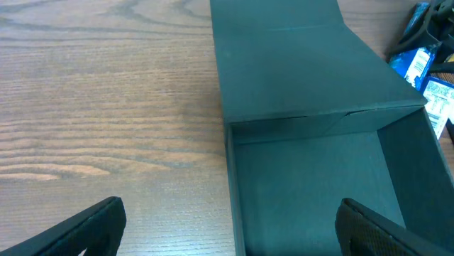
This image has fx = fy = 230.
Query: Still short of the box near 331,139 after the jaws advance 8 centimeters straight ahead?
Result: Yes
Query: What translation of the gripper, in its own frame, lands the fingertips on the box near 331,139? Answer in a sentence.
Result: In the end effector's own frame, reaching the box near 331,139 takes a move of 13.2 centimeters right, 7.0 centimeters down and 18.7 centimeters forward.
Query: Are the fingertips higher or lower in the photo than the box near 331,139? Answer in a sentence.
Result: The fingertips are lower in the photo.
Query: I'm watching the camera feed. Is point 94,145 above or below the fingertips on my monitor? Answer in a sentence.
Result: Point 94,145 appears above the fingertips in the picture.
